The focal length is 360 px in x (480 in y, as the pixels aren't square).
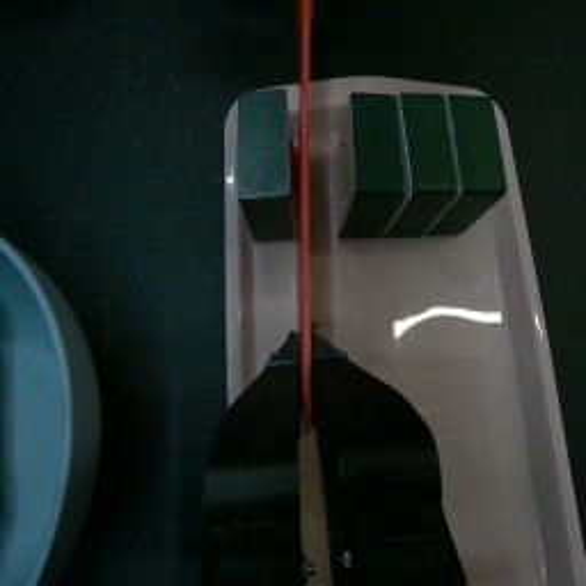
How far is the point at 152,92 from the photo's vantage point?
0.182 meters

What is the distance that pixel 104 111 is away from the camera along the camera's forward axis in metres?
0.179

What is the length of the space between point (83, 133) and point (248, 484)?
0.549 ft

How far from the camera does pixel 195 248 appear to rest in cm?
17.0

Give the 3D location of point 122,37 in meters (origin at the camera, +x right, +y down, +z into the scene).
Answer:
(-0.090, -0.102, 0.186)

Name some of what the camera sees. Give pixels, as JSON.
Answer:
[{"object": "knife", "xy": [305, 232]}, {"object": "tray", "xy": [456, 438]}, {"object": "sushi roll", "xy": [422, 163]}]

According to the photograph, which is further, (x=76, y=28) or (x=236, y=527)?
(x=76, y=28)

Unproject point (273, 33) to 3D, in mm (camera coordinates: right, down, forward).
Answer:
(-11, -106, 193)

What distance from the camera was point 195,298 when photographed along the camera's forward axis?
16.6 cm

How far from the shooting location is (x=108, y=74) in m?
0.182

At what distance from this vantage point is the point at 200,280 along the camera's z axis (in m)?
0.168

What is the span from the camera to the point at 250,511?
0.071m

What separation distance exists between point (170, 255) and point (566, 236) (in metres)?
0.201

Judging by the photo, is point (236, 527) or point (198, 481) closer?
point (236, 527)

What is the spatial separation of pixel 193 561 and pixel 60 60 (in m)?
0.194

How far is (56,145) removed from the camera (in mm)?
175

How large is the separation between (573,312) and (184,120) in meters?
0.209
